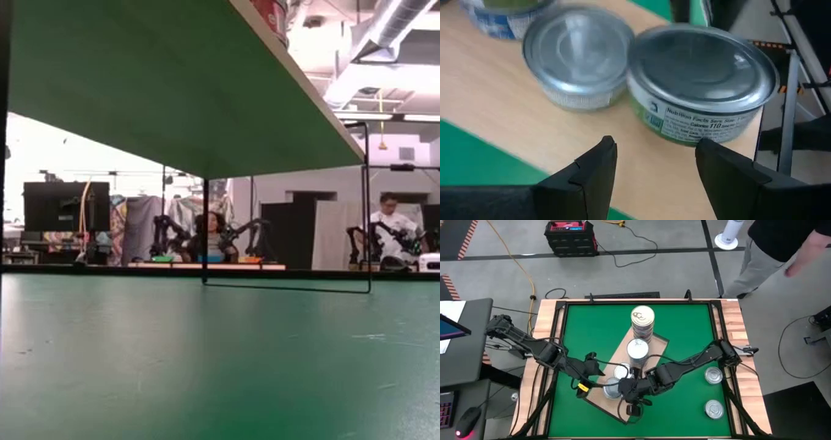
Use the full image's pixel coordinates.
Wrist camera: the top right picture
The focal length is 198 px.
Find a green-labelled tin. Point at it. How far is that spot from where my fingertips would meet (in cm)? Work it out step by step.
Where the fingertips would meet: at (655, 146), depth: about 11.0 cm
Green-labelled tin: at (703, 79), depth: about 10.1 cm
Forward = object depth - fingertip depth = 10.1 - 11.0 = -0.9 cm
Right of the fingertips: about 2.4 cm
Down from the fingertips: about -3.6 cm
Distance = sqrt(forward^2 + right^2 + down^2) = sqrt((-0.9)^2 + 2.4^2 + (-3.6)^2) = 4.4 cm
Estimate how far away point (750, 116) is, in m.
0.098
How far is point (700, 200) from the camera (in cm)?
14.6
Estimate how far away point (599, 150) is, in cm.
8.5
